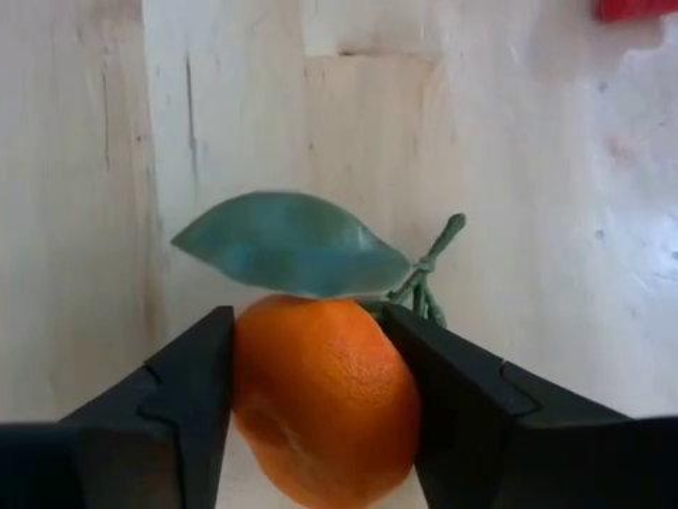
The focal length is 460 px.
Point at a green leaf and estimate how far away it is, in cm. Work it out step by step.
Location: (286, 242)
Opposite edges: (196, 220), (409, 271)
Size in the image = √((409 - 196)² + (271 - 220)²) = 219 px
Actual size ≈ 5.1 cm
Depth = focal length · actual size / size in the image = 460 · 5.1 / 219 = 10.7 cm
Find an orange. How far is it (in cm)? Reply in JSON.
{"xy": [322, 396], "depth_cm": 8.0}
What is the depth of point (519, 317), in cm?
13.3
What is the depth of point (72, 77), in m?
0.126
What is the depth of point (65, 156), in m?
0.124
